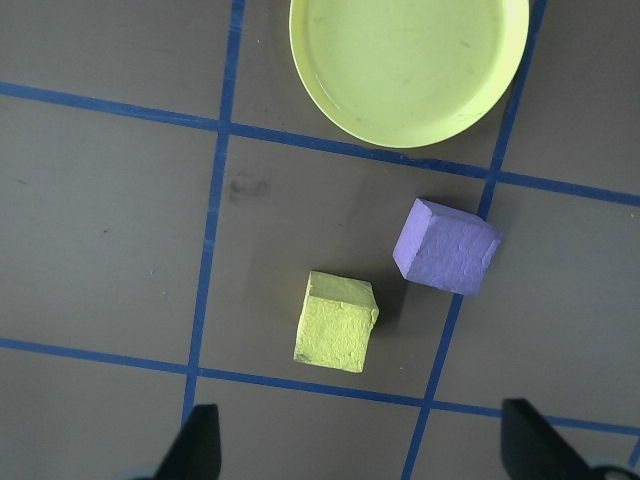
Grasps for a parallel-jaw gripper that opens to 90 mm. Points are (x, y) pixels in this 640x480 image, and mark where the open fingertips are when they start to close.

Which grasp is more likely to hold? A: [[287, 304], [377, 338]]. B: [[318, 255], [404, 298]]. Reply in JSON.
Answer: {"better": "A", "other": "slips"}

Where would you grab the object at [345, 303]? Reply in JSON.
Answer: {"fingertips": [[289, 310], [376, 327]]}

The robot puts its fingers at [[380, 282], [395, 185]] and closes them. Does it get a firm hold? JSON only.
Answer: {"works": false, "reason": "slips"}

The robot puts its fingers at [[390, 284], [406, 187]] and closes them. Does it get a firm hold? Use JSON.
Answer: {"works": false, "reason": "slips"}

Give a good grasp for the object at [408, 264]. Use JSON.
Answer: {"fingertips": [[420, 285], [464, 199]]}

